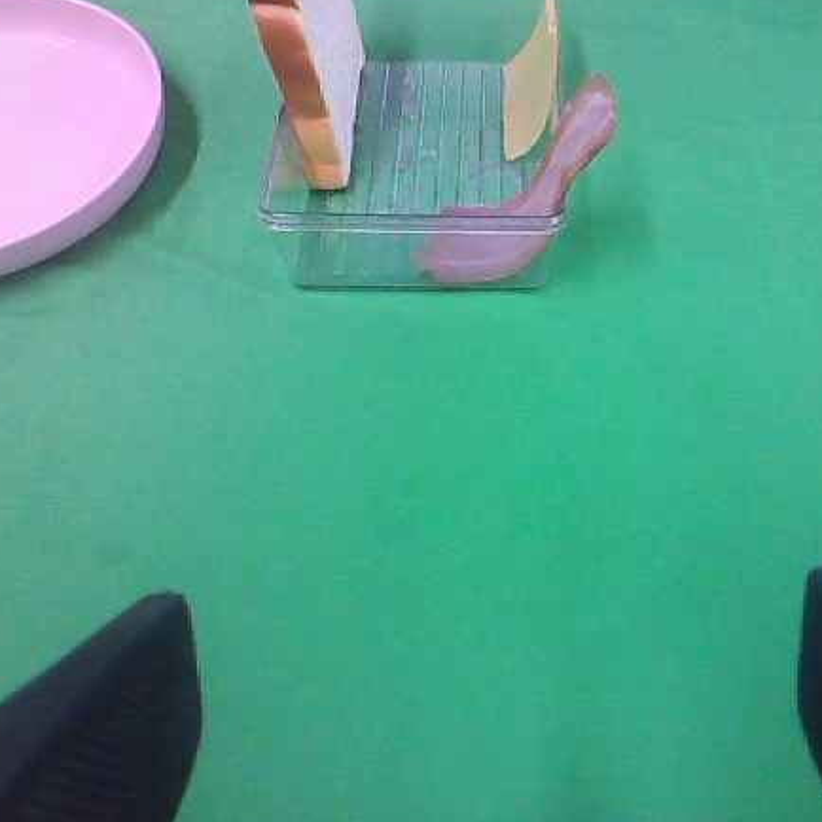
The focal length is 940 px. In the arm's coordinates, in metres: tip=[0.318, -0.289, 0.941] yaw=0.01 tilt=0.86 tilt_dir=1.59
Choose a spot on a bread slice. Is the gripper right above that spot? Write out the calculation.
Bread slice: pixel (305, 17)
Where the gripper would land: (474, 810)
Gap right in the picture ~ -0.071 m
Gap up in the picture ~ 0.304 m
Picture right, in the arm's axes = (cos(yaw), sin(yaw)) = (cos(0.01), sin(0.01)) = (1.000, 0.010)
Picture up, in the arm's axes = (-sin(yaw), cos(yaw)) = (-0.010, 1.000)
Move = gap right * picture right + gap up * picture up = -0.071 * (1.000, 0.010) + 0.304 * (-0.010, 1.000) = (-0.074, 0.303) m
Target = tip + move = (0.318, -0.289) + (-0.074, 0.303) = (0.244, 0.014) m
Distance to move = sqrt((-0.074)**2 + 0.303**2) = 0.312 m
Lined up (within 0.02 m)? 0.312 >= 0.02, so no
